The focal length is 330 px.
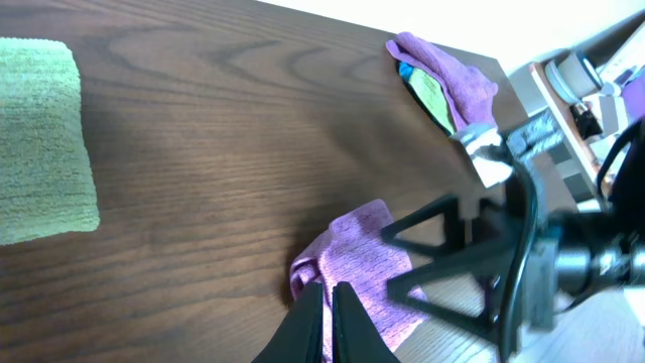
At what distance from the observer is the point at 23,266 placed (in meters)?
0.202

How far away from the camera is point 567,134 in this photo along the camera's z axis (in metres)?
1.107

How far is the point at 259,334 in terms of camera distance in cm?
26.9

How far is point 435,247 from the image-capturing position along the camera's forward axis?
29.8 centimetres

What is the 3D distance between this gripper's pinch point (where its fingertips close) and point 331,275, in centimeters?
19.1

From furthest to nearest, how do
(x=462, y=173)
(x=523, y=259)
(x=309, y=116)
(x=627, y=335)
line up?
(x=627, y=335)
(x=462, y=173)
(x=309, y=116)
(x=523, y=259)

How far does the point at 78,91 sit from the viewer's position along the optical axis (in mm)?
239

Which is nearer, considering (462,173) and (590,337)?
(462,173)

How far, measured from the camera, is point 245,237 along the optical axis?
0.965ft

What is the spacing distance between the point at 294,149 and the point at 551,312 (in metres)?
0.267

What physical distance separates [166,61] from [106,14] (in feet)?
0.205

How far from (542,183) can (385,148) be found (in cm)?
53.7

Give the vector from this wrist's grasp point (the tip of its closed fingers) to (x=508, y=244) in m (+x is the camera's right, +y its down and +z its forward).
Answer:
(0.104, 0.001, 0.087)

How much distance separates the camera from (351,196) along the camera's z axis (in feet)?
1.279

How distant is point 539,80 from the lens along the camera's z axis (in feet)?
3.796

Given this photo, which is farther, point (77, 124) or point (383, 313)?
point (383, 313)

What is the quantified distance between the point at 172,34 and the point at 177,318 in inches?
10.67

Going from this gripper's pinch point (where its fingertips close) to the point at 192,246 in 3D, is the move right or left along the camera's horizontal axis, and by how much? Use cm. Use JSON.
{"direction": "left", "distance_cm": 10.6}

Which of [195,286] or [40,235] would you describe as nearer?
[40,235]

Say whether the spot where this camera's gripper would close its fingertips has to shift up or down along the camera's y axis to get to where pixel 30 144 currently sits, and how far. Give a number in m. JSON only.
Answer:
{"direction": "up", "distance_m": 0.057}

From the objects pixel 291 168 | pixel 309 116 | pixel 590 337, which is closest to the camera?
pixel 291 168

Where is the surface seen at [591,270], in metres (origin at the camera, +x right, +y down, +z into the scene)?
(0.171, 0.057, 0.208)

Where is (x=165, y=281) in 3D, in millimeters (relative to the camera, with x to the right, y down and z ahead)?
(-119, 75, 244)

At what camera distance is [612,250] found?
0.679 ft

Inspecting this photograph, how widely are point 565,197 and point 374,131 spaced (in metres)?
0.670

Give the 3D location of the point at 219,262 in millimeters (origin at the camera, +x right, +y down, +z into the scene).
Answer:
(-88, 67, 272)

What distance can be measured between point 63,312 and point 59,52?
0.183m
